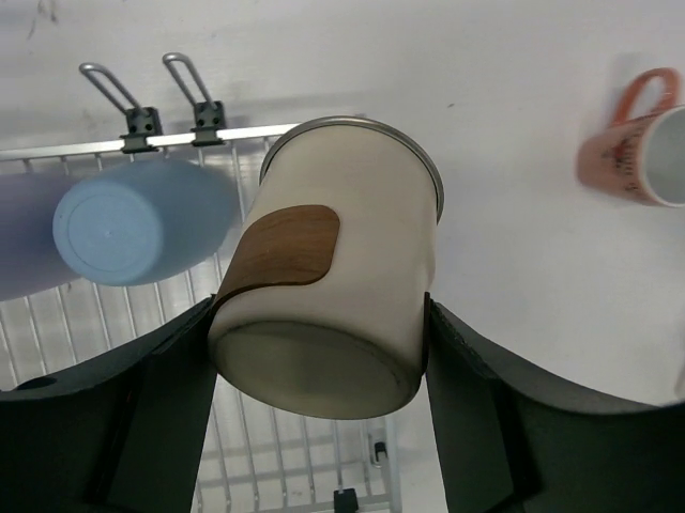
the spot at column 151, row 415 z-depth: 3.6 in
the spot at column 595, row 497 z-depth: 2.1 in
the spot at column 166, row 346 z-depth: 3.9 in
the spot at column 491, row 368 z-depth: 3.4 in
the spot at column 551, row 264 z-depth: 15.1 in
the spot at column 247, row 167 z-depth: 13.5 in
